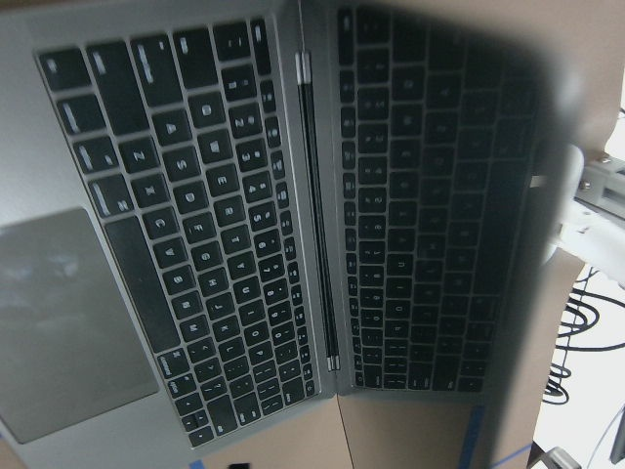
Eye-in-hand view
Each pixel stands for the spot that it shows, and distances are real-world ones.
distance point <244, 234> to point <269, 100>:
0.078 meters
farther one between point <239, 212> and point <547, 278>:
Point <547, 278>
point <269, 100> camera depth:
0.238 meters
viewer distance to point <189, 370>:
0.301 meters
